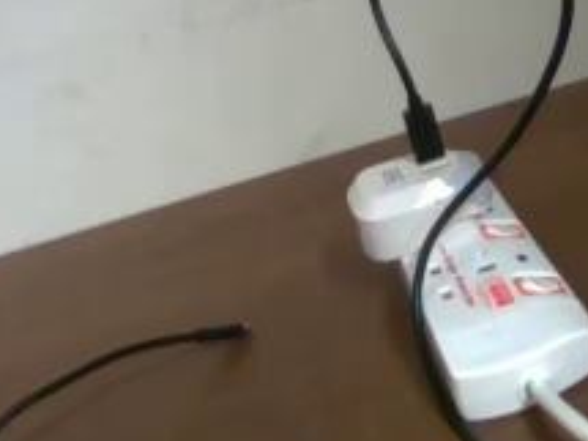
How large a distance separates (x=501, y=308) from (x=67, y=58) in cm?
34.7

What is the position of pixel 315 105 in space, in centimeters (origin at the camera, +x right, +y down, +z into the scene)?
(1.7, -8.0, 61.8)

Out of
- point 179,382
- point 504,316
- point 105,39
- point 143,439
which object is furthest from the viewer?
point 105,39

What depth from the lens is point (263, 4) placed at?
0.585 m

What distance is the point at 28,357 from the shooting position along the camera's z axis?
19.92 inches

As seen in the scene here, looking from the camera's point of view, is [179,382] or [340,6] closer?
[179,382]

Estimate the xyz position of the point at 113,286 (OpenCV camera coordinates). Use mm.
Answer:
(-108, 40, 553)

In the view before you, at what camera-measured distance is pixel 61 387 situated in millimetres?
470

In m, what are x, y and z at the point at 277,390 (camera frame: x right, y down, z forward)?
(-0.006, 0.078, 0.414)

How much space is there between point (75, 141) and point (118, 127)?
3.1 centimetres

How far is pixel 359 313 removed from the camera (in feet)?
1.473

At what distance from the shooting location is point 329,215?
1.815ft

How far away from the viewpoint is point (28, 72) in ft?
1.930

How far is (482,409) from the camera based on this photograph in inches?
13.87

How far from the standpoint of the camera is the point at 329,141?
63.1 centimetres

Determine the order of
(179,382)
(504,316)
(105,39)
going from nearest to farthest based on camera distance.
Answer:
(504,316) < (179,382) < (105,39)

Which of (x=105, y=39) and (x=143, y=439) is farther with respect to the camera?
(x=105, y=39)

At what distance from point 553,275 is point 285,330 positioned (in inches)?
5.51

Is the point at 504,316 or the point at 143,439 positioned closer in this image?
the point at 504,316

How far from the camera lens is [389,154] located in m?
0.607

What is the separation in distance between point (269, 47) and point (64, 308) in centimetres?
21.3

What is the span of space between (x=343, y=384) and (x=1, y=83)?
1.062ft

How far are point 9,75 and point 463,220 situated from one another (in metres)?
0.320
